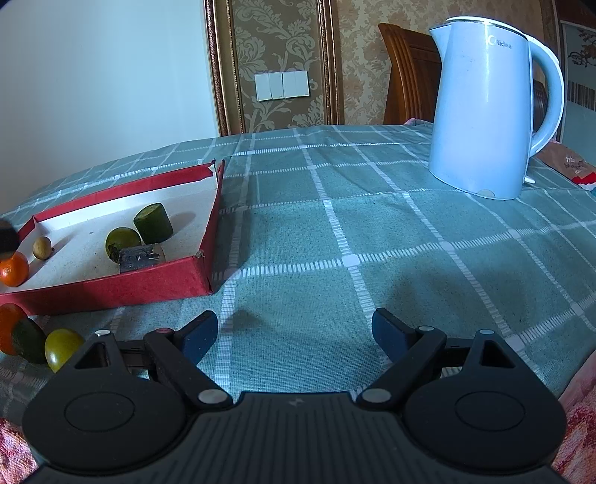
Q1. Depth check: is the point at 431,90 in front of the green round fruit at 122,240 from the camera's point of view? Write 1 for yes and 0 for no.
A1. 0

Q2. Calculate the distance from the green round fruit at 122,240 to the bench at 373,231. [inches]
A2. 8.6

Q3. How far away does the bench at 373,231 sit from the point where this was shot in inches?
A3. 9.3

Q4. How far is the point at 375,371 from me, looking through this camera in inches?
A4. 5.2

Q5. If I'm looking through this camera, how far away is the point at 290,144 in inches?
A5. 18.8

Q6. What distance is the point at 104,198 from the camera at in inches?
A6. 11.8

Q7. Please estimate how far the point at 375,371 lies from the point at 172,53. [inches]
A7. 37.5

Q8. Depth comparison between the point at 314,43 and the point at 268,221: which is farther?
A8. point at 314,43

